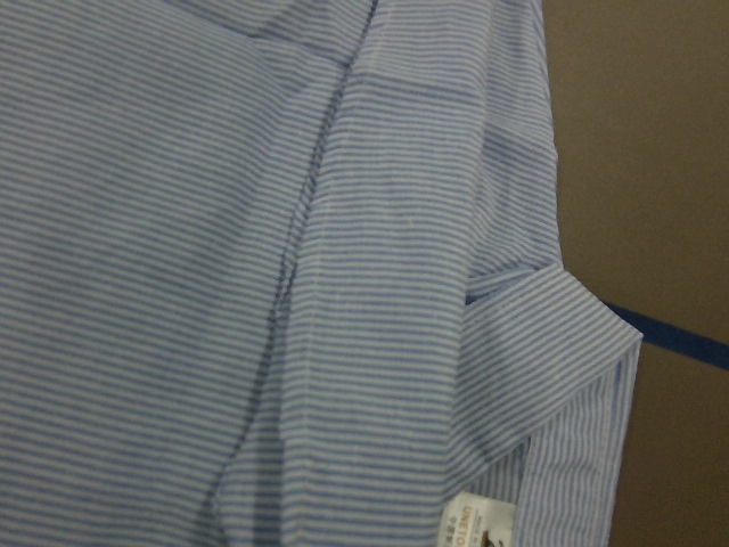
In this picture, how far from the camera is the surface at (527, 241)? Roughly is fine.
Approx. 196 mm
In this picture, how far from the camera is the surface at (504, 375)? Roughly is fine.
Approx. 180 mm
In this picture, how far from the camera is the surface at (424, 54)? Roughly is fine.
Approx. 196 mm
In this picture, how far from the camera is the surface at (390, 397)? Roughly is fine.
Approx. 165 mm
